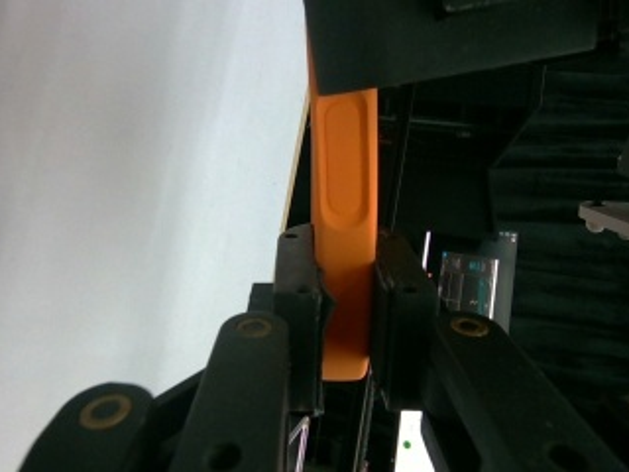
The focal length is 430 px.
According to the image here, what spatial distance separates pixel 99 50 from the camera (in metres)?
0.164

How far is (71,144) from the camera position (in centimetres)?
15.7

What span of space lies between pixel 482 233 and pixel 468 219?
0.315 feet

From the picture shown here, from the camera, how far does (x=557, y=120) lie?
2.191 m

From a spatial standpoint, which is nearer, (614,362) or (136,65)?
(136,65)

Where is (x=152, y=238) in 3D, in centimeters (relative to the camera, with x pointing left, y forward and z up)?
(8.4, 21.8, -0.2)

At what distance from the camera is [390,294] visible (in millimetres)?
78

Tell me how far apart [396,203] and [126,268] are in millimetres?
1006

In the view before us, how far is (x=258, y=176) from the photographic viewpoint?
0.361m

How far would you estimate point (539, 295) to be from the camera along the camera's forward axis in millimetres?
2195

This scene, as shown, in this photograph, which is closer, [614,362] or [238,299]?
[238,299]

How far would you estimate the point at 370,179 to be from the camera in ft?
0.273

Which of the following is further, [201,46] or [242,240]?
[242,240]

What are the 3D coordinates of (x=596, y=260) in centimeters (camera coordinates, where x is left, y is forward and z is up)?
(-143.2, 219.7, -12.5)

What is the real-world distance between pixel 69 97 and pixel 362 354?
14.0 cm

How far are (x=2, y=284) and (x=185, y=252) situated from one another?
0.403 ft

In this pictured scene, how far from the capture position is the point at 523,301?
2194 mm
